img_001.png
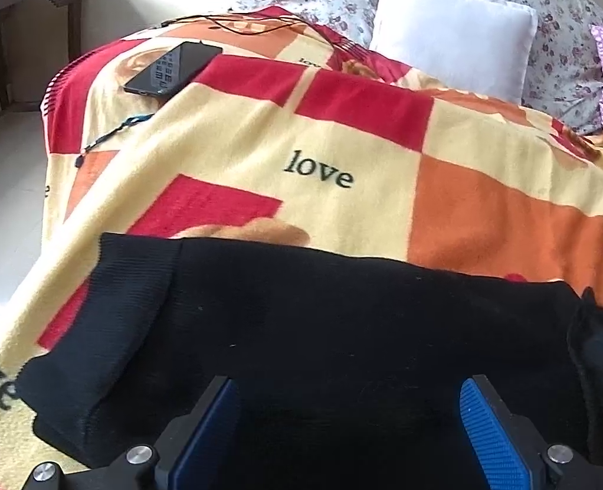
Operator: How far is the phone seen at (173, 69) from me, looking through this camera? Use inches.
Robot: That's 17.4 inches.
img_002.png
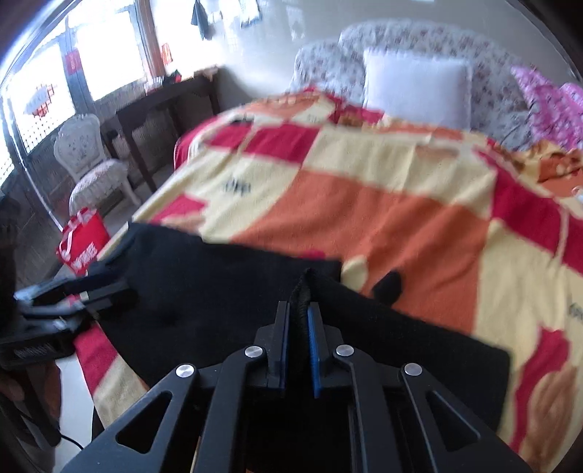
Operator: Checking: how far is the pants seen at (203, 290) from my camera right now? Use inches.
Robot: About 6.6 inches.
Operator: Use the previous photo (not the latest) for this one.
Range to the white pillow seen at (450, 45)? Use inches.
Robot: About 26.2 inches from the camera.
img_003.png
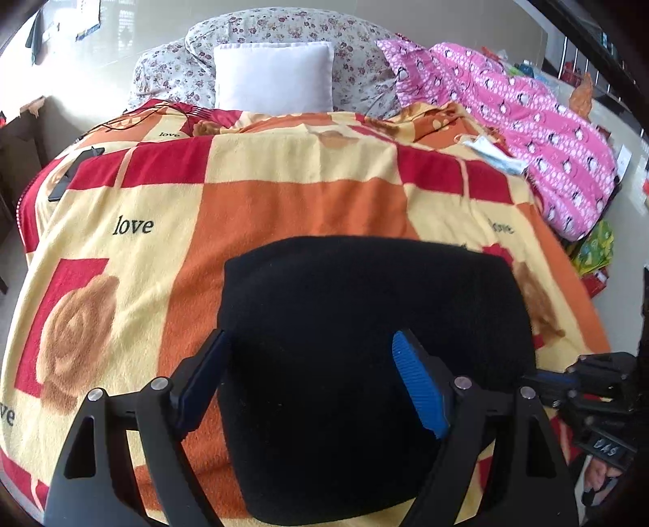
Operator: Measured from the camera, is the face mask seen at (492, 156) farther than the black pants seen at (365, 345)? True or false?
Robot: true
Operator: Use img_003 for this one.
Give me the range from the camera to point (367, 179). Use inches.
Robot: About 10.9 inches from the camera.
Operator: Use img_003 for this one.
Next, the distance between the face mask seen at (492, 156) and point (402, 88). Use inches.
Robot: 20.5 inches or so.
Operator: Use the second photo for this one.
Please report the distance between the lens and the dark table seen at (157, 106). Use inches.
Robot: I'd estimate 44.2 inches.
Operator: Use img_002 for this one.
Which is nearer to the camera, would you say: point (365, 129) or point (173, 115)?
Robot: point (365, 129)
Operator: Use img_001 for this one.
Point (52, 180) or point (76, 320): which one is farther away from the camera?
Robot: point (52, 180)
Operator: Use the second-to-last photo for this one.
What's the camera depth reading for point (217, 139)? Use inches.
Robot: 14.4 inches or so.
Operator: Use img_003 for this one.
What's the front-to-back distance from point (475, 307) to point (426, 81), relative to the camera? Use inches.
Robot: Close to 23.0 inches.
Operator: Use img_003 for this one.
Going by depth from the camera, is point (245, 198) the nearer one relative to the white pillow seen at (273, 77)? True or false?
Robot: true
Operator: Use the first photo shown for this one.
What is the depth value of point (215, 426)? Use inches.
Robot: Somewhere near 3.5 inches.
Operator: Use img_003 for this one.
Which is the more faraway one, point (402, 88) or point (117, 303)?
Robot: Point (402, 88) lies farther out.
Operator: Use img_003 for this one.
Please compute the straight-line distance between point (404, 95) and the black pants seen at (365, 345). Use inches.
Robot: They're about 38.4 inches apart.
